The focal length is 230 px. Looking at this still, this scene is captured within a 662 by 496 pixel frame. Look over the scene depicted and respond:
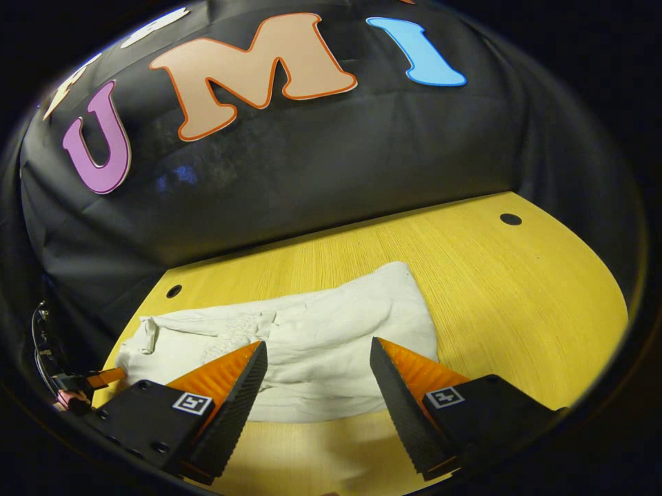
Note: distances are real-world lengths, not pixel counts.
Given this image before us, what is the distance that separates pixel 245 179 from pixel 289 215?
0.144 meters

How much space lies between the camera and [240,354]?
0.383ft

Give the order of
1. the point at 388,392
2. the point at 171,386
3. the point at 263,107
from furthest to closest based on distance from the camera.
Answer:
the point at 263,107 → the point at 388,392 → the point at 171,386

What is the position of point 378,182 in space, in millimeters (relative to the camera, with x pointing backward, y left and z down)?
(-471, -108, -168)

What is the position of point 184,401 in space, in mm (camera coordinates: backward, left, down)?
(-52, 57, 71)

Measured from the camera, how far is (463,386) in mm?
67

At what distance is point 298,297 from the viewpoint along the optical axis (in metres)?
0.357

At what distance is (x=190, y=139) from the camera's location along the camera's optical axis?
0.340 metres

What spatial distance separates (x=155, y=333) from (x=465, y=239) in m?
0.690

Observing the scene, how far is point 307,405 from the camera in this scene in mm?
195

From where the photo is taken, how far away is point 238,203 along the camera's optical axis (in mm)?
476

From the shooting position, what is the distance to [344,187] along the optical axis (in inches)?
18.77

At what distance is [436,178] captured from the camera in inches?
18.22

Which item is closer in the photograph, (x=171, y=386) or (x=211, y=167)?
(x=171, y=386)

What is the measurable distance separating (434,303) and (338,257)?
0.229 meters

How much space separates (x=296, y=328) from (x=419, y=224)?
0.378 metres

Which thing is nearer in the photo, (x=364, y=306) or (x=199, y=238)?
(x=364, y=306)

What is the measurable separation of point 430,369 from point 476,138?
566 mm

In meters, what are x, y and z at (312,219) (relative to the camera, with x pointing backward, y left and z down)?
(-0.531, 0.045, -0.079)

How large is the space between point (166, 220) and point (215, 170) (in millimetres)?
224

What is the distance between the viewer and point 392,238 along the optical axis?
47.2 centimetres

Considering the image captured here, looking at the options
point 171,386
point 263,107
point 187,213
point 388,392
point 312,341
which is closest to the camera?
point 171,386

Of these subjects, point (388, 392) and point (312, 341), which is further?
point (312, 341)
